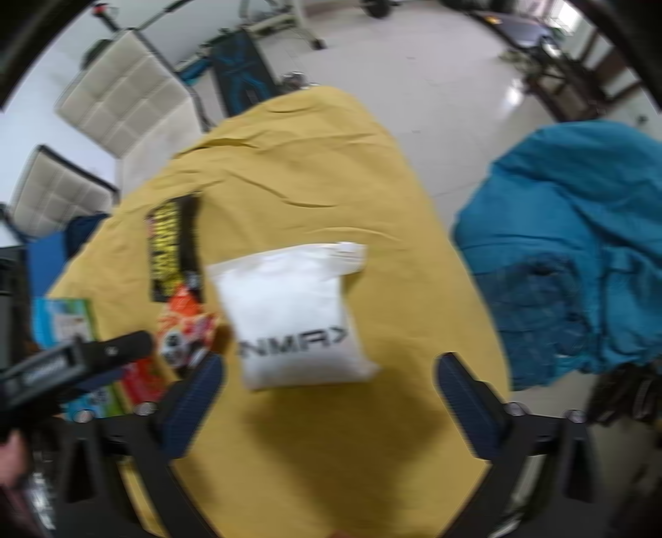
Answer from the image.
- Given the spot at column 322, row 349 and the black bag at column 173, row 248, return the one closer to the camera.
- The spot at column 322, row 349 is nearer the lens.
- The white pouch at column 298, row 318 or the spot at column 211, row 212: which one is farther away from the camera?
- The spot at column 211, row 212, I'd say.
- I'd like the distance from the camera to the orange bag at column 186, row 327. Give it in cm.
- Approximately 19.4 centimetres.
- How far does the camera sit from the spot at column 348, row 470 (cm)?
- The camera is 20.1 centimetres from the spot at column 348, row 470.
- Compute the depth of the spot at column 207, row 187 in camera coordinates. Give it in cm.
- Approximately 23.9 centimetres.
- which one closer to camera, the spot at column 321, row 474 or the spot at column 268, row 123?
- Going with the spot at column 321, row 474.
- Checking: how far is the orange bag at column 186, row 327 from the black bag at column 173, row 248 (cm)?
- My estimate is 8.6 centimetres.
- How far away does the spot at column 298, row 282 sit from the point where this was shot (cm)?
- 17.4 centimetres from the camera.
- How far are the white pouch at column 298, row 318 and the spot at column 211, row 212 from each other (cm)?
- About 15.1 centimetres.
